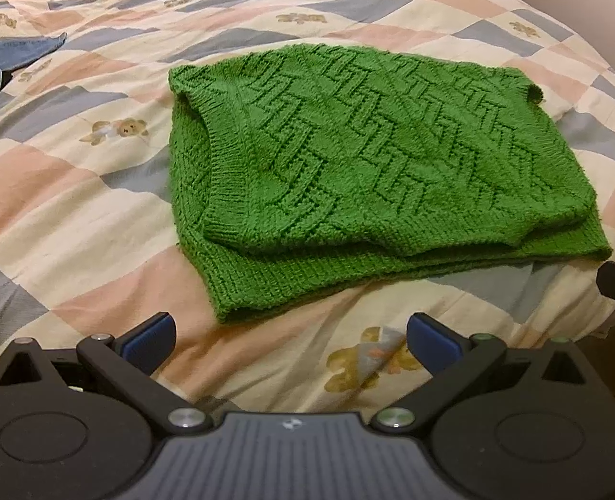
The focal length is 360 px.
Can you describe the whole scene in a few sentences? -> A green knitted item with a raised zigzag texture lies folded on patchwork-patterned fabric. The dark jaws of a gripper, with blue pads on their inner sides, reach in from the bottom of the view. A bit of blue cloth is visible at the upper left edge.
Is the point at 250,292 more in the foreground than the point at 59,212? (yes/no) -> Yes.
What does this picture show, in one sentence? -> It shows a folded green knitted item on patterned fabric, with a dark gripper in the foreground.
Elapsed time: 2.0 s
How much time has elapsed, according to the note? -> The elapsed time is 2.0 s.
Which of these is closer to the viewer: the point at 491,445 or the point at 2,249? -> point at 491,445
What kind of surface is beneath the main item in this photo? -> It is a patterned fabric, like bedding, with peach, grey and cream patches and small flower-like motifs.
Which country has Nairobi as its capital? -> Kenya
